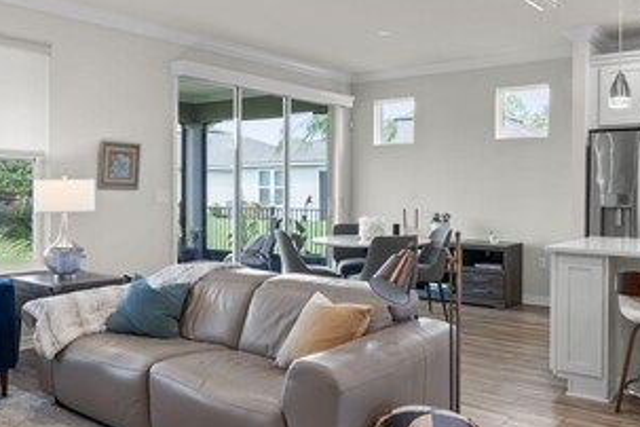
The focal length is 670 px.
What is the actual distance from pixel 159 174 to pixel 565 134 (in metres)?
4.30

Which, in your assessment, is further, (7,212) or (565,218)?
(565,218)

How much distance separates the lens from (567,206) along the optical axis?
727 centimetres

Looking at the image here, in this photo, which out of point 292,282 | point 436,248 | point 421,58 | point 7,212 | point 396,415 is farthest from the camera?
point 421,58

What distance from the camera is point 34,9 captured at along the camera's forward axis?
5307mm

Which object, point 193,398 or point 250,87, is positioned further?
point 250,87

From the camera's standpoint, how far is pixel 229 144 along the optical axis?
721cm

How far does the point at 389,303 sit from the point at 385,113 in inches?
227

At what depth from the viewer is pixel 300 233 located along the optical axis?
8288 millimetres

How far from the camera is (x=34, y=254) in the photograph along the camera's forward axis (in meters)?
5.36

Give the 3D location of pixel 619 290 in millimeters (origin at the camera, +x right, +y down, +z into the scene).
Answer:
(1703, 446, 3778)

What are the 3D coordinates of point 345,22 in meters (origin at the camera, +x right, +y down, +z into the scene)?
(0.23, -1.71, 6.15)

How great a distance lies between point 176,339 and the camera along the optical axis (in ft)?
12.1

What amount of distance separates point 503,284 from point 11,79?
16.9 ft

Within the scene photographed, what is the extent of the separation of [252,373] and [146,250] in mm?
3475

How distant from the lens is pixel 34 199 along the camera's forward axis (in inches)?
199

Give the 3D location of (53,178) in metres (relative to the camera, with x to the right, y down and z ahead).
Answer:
(-2.14, -0.27, 5.37)

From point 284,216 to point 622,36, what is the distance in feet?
13.2

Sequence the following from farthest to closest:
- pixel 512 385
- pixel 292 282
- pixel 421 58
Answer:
1. pixel 421 58
2. pixel 512 385
3. pixel 292 282

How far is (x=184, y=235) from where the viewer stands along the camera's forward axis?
671 cm

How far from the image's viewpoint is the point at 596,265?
4.10 meters

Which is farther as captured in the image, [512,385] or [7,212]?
[7,212]

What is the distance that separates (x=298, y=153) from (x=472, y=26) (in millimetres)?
2673
